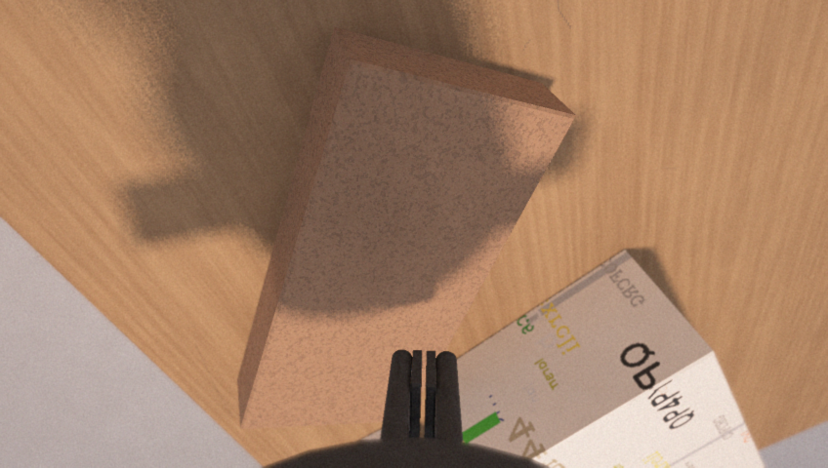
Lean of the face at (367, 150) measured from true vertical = 90°
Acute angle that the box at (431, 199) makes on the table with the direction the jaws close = 69°
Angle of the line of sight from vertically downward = 43°
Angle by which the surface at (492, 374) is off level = 90°
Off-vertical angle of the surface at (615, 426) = 90°
